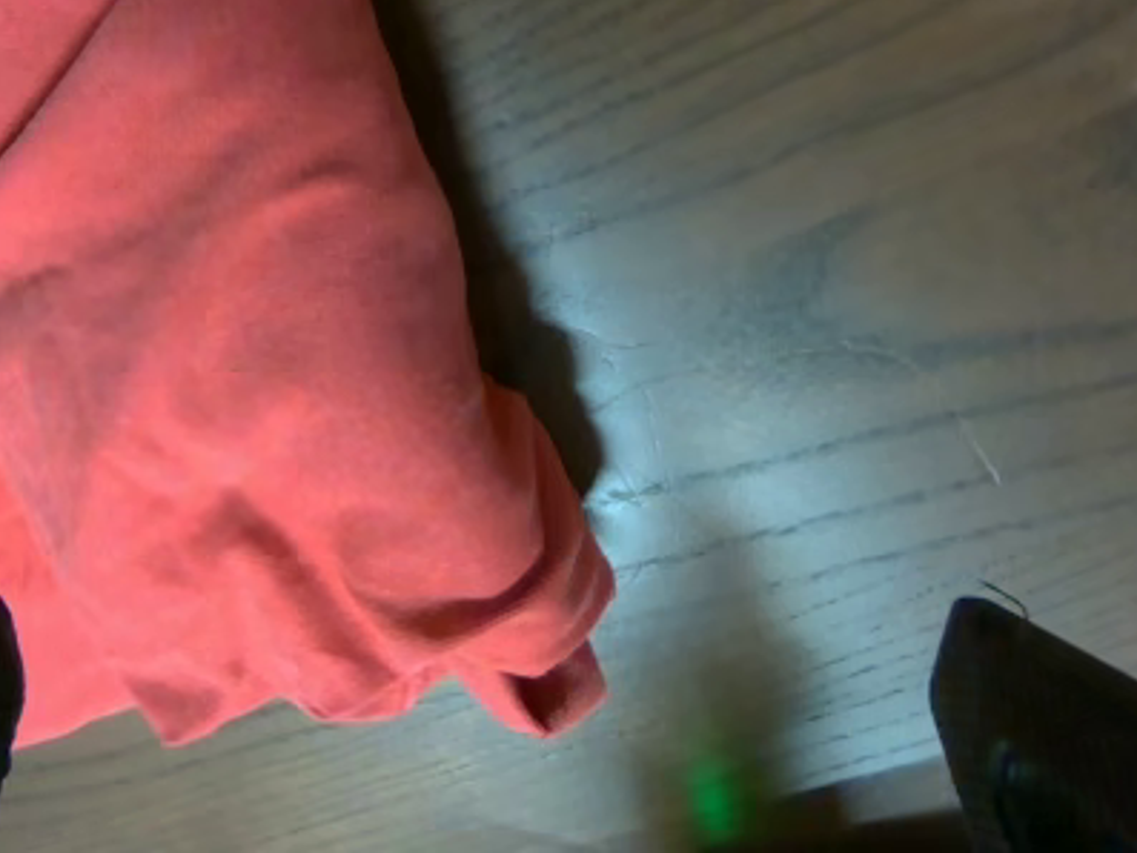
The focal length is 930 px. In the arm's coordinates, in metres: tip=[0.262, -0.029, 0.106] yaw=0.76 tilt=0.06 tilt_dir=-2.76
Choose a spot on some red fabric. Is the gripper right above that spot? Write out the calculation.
Red fabric: at (27, 347)
Going straight down, the gripper lands at: (506, 275)
Error right in the image ≈ -0.089 m
Error up in the image ≈ -0.002 m
Image right, in the arm's axes = (cos(yaw), sin(yaw)) = (cos(0.76), sin(0.76)) = (0.725, 0.689)
Image up, in the arm's axes = (-sin(yaw), cos(yaw)) = (-0.689, 0.725)
Move = error right × image right + error up × image up = -0.089 × (0.725, 0.689) + (-0.002) × (-0.689, 0.725) = (-0.063, -0.063) m
Goal = tip + move = (0.262, -0.029) + (-0.063, -0.063) = (0.199, -0.092) m
Distance to move = √((-0.063)² + (-0.063)²) = 0.089 m
Lined up (within 0.02 m)? 0.089 ≥ 0.02, so no
